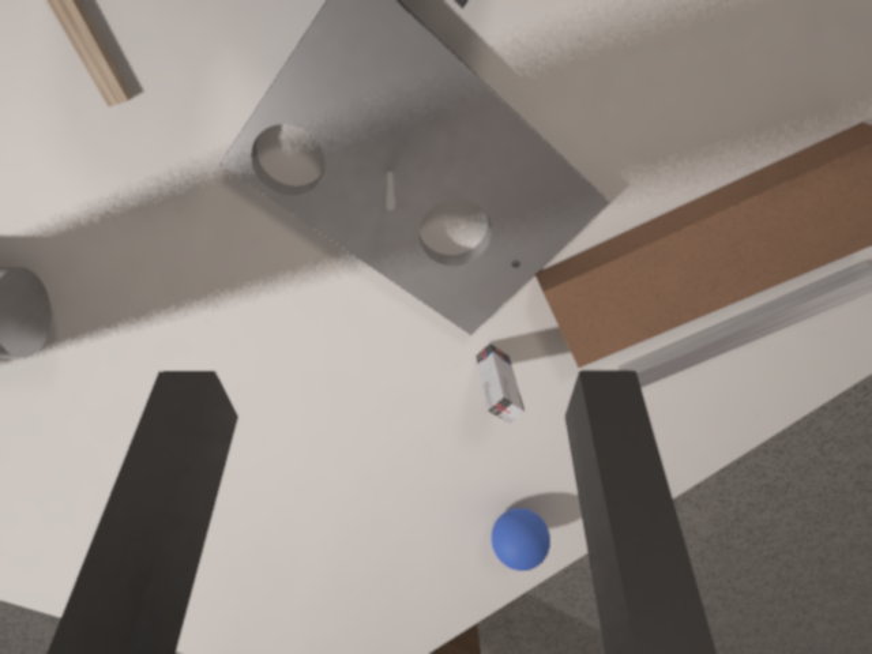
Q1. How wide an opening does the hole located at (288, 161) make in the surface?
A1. About 43 millimetres.

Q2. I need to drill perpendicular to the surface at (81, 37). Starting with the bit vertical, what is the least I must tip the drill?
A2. About 0 deg.

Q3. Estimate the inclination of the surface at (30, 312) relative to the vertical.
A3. About 0 deg.

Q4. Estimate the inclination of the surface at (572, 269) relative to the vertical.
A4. About 0 deg.

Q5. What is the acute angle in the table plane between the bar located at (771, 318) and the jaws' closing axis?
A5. About 28 deg.

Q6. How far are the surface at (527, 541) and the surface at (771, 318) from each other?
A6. About 279 millimetres.

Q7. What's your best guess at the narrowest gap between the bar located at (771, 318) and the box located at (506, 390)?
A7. About 93 millimetres.

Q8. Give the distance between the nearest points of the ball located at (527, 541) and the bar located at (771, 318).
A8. About 160 millimetres.

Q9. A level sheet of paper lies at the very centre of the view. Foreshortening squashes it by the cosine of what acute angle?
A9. About 35 deg.

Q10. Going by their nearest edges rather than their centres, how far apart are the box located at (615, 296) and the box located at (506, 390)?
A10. About 45 millimetres.

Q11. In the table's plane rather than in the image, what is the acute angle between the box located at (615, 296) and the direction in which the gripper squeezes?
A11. About 27 deg.

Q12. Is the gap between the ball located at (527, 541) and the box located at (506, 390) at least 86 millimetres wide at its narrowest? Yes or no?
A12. Yes.

